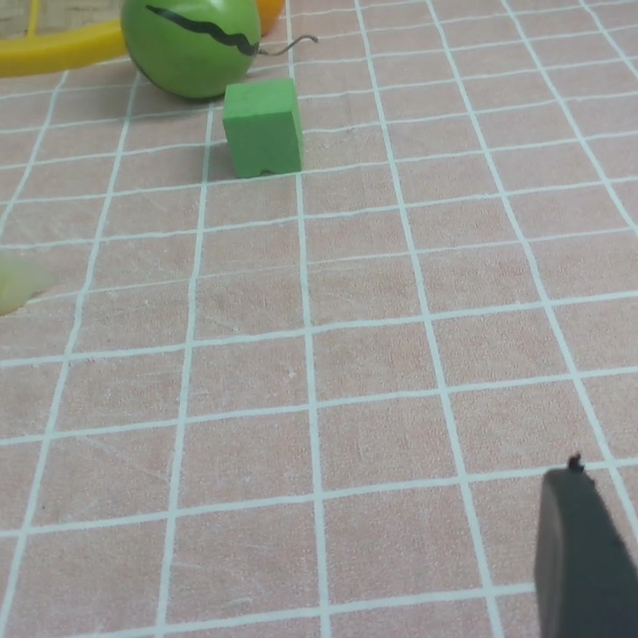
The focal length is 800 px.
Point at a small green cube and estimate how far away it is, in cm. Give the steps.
Location: (259, 107)
Edge pixels: (257, 81), (267, 172)
Span in pixels = √((267 − 257)² + (172 − 81)²) = 92 px
Real span ≈ 4.7 cm
Distance from the camera = focal length × real span ÷ span in pixels = 800 × 4.7 ÷ 92 = 40.9 cm
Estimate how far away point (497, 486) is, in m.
0.273
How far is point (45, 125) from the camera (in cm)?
48.0
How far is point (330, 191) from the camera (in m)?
0.408
